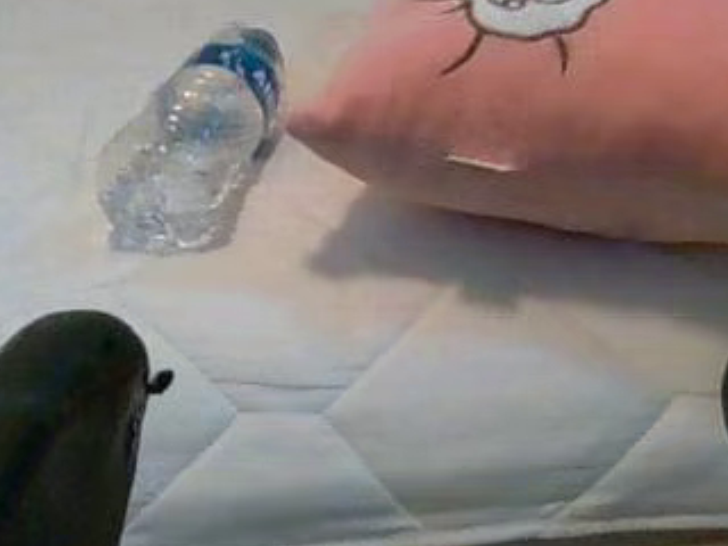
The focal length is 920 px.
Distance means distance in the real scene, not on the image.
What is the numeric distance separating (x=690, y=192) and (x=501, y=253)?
3.90 inches

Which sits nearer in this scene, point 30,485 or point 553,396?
point 30,485

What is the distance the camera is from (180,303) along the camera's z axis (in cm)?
42.1

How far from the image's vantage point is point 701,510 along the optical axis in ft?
1.308

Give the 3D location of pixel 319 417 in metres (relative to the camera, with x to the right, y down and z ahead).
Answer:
(-0.019, 0.060, 0.387)

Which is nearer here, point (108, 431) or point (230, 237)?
point (108, 431)

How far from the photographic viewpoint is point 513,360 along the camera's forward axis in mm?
402

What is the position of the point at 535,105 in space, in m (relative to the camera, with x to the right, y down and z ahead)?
(0.069, -0.067, 0.374)

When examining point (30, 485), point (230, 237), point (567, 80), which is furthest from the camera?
point (230, 237)

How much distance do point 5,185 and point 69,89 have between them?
137 millimetres

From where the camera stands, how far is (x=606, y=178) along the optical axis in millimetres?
380

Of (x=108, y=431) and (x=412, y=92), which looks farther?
(x=412, y=92)

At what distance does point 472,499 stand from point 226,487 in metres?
0.101

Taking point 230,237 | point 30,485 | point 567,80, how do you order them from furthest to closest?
1. point 230,237
2. point 567,80
3. point 30,485

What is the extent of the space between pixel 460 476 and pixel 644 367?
0.095 m

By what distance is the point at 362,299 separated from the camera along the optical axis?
424 mm

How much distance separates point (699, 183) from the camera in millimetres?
372

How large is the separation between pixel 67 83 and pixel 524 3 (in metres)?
0.360

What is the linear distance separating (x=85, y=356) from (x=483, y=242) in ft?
1.224

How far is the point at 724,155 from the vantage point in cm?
36.4

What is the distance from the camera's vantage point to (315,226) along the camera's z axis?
0.467m

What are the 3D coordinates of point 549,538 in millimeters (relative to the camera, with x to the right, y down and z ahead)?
(79, 113, 393)

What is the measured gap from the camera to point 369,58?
39.6cm
